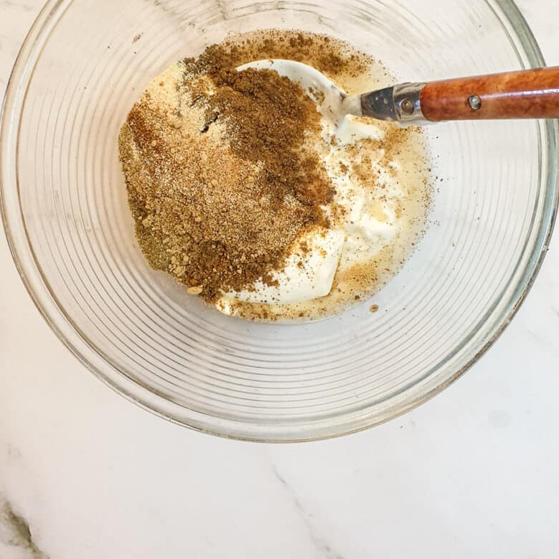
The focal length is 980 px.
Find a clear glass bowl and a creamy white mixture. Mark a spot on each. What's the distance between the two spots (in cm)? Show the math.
Clear glass bowl: pixel (196, 9), depth ≈ 32.7 cm
Creamy white mixture: pixel (352, 196), depth ≈ 31.5 cm
Difference across the image ≈ 8.1 cm
Depth difference = 32.7 − 31.5 = 1.2 cm
Straight-line distance = √(difference across the image² + depth difference²) = √(8.1² + 1.2²) = 8.2 cm
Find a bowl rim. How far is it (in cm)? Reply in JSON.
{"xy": [22, 236], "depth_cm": 30.2}
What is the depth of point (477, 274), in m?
0.318
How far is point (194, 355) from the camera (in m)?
0.318
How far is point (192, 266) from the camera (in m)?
0.309
